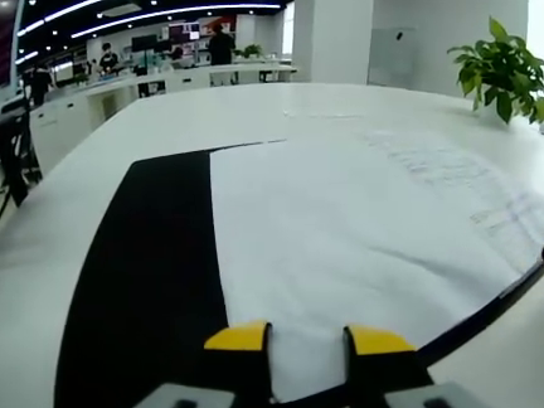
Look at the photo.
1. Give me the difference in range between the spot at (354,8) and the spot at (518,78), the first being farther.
176.9 cm
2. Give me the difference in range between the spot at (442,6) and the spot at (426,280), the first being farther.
172.0 cm
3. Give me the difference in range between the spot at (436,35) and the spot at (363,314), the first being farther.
195.3 cm
